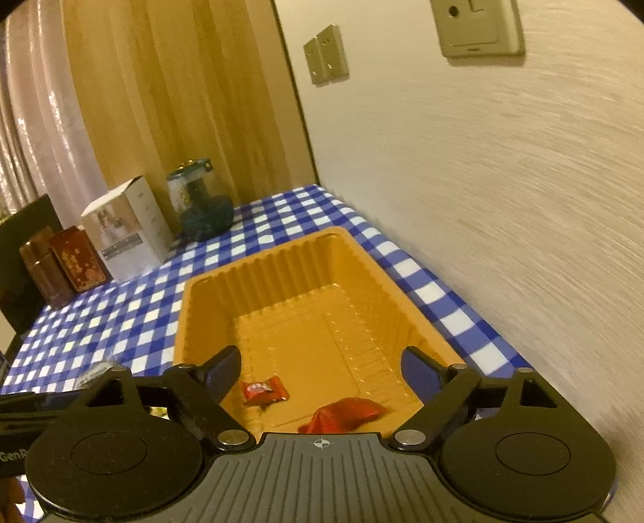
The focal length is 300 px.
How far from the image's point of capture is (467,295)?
1.011ft

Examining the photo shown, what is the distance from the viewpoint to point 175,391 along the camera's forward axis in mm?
75

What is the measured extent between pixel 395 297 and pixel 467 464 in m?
0.208

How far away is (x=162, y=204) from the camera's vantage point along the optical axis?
0.652m

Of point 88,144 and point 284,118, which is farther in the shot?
point 88,144

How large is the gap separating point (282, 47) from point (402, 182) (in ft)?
1.636

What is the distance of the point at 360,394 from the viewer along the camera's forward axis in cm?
25.5

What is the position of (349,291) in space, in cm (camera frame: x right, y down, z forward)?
(3.5, 1.5, 35.8)

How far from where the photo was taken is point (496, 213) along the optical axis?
0.725 ft

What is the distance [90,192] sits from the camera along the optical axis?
122.3cm

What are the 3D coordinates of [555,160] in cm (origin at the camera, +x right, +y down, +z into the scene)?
(15.4, -7.8, 14.1)

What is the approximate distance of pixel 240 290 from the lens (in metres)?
0.374

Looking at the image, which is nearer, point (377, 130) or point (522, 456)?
point (522, 456)

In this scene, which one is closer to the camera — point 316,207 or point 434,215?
point 434,215

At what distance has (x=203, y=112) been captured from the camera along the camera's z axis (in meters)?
0.581

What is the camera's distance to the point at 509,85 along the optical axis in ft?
0.482

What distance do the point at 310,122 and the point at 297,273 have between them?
1.450 ft

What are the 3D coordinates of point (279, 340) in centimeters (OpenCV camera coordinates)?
(-4.7, 7.0, 33.4)

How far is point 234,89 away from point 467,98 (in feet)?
1.884

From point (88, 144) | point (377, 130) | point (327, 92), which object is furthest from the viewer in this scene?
point (88, 144)

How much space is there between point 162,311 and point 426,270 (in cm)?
40.6

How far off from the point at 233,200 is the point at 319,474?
2.412 feet

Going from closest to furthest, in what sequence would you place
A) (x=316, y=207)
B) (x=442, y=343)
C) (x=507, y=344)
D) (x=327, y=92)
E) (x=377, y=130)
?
(x=442, y=343) < (x=507, y=344) < (x=377, y=130) < (x=327, y=92) < (x=316, y=207)
